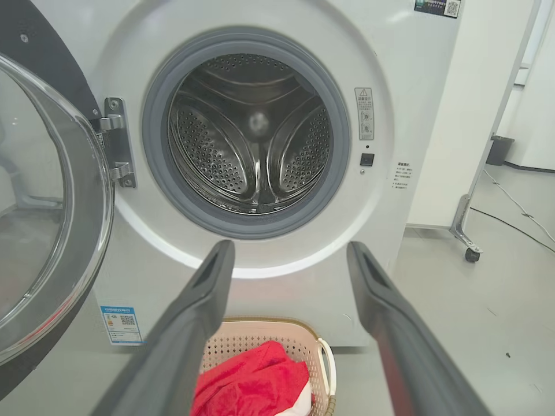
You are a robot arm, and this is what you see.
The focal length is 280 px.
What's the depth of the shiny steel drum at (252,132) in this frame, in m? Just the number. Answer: 0.820
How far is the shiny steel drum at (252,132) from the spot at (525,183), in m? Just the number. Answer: 2.827
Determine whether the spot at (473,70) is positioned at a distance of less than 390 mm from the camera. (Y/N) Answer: N.
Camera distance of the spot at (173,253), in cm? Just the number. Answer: 53.0
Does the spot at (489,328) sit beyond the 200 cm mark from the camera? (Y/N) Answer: N.
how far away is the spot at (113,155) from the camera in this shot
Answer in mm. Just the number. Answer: 465
